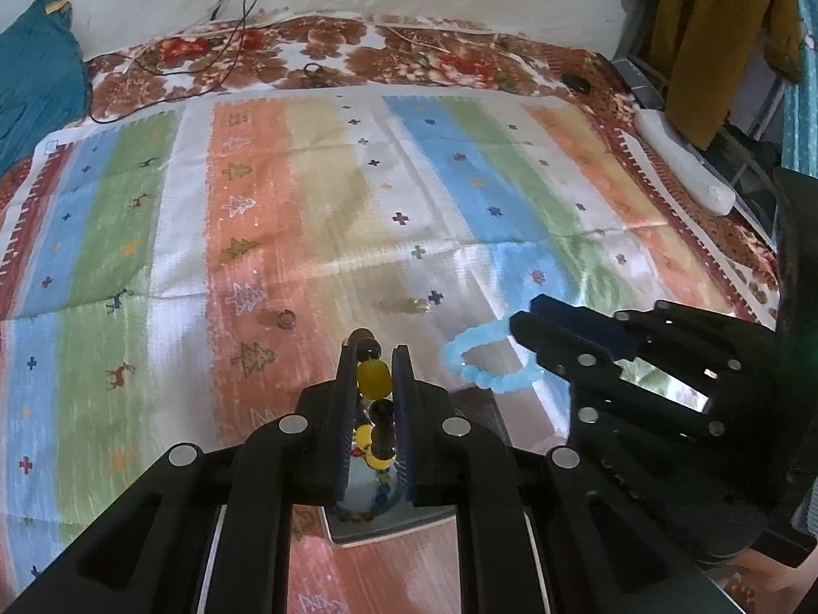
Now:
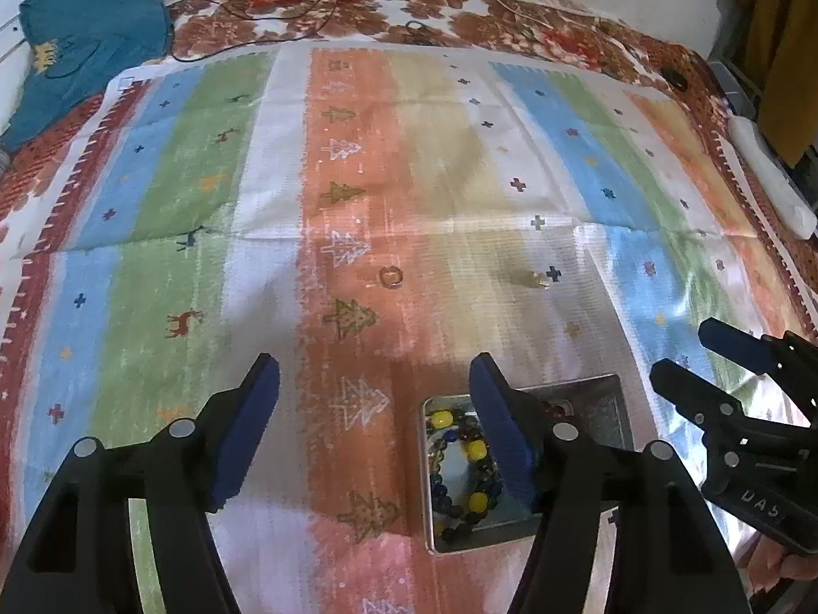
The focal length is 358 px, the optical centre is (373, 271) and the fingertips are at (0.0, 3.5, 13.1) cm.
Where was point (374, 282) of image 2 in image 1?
[271, 325]
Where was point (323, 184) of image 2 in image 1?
[224, 240]
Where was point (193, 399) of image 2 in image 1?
[135, 440]
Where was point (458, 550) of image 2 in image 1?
[372, 546]
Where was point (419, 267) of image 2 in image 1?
[309, 308]
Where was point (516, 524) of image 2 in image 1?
[422, 520]
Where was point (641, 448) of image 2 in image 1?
[542, 452]
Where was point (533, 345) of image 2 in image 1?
[418, 365]
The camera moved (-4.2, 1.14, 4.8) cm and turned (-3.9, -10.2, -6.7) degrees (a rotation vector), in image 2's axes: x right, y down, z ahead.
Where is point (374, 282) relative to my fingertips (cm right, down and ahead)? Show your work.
In image 1: (271, 325)
Lens distortion: too large to triangulate
Depth by eye ≈ 29.6 cm
Right of the camera = (x - centre x) * depth / focal length = (374 - 373) * 29.6 / 358 = 0.1 cm
Down from the camera = (y - centre y) * depth / focal length = (282 - 271) * 29.6 / 358 = 0.9 cm
Offset = (right, down, depth) - fingertips = (0.1, 0.9, 29.6) - (0.0, 3.5, 13.1) = (0.1, -2.6, 16.5) cm
If I closed now, would that point be between the fingertips? no
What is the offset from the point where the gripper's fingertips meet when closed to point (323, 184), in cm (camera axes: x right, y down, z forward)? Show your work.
In image 1: (224, 240)
Lens distortion: too large to triangulate
Depth by eye ≈ 35.1 cm
Right of the camera ≈ -5.1 cm
Down from the camera ≈ -8.8 cm
Offset = (right, down, depth) - fingertips = (-5.1, -8.8, 35.1) - (0.0, 3.5, 13.1) = (-5.1, -12.3, 22.0) cm
If I closed now, would that point be between the fingertips? no
